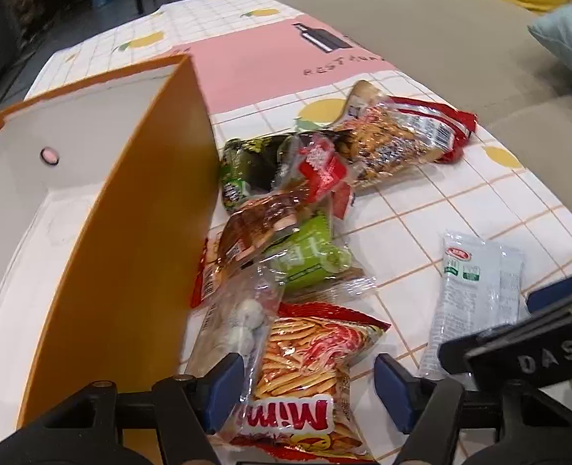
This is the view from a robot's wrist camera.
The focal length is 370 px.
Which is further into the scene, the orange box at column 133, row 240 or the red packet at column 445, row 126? The red packet
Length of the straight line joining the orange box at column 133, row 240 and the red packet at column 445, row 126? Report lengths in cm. About 27.8 centimetres
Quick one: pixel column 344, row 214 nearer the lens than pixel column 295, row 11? Yes
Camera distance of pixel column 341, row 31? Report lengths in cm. About 55.1 centimetres
